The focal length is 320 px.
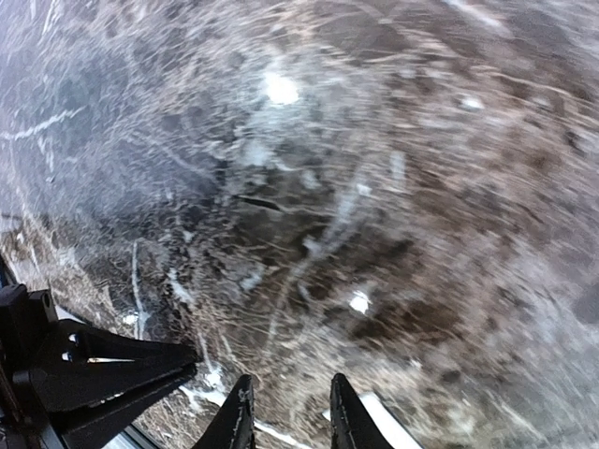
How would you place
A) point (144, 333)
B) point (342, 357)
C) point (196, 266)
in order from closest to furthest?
point (342, 357) → point (196, 266) → point (144, 333)

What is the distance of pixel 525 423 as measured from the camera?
0.285 ft

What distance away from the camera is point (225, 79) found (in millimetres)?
118

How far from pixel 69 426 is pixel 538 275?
192mm

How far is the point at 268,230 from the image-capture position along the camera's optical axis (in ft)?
0.399

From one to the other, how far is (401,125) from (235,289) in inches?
3.66

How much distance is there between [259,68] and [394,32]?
51mm

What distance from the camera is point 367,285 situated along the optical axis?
0.108m

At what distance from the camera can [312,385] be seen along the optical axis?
127 mm

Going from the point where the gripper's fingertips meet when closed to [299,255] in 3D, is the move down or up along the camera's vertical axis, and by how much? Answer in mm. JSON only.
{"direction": "up", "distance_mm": 41}

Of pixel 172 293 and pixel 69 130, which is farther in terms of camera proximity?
pixel 69 130

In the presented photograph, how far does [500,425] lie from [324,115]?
0.453 feet

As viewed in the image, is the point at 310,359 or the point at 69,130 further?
the point at 69,130

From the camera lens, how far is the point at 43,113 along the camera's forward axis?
7.84 inches

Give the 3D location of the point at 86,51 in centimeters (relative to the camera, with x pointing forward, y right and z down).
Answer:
(16.0, -13.4, -11.4)

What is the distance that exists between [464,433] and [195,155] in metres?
0.164

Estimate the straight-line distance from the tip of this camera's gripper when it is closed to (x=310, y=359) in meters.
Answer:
0.032

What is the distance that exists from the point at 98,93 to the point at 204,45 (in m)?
0.087

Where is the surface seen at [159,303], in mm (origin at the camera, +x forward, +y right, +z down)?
(162, -72, 43)

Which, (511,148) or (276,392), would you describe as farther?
(276,392)

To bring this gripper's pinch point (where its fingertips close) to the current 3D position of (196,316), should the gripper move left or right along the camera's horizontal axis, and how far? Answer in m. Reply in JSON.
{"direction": "left", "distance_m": 0.047}

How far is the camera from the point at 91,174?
17.3 cm

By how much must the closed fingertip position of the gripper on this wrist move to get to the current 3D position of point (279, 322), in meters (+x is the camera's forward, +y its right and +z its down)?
(0.034, -0.005, -0.012)

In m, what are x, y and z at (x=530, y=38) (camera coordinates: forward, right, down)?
(0.068, 0.074, -0.057)

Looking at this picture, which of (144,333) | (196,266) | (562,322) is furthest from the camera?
(144,333)

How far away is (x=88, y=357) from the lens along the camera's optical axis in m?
0.140

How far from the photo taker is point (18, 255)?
0.948 feet
